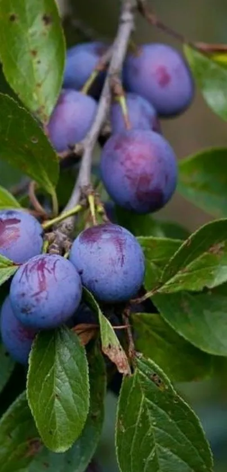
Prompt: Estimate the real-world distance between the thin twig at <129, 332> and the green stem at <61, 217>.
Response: approx. 0.056 m

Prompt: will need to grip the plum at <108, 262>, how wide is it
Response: approx. 0.031 m

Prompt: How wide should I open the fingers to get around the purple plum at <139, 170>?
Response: approx. 0.033 m

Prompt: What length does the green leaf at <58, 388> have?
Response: approx. 0.047 m

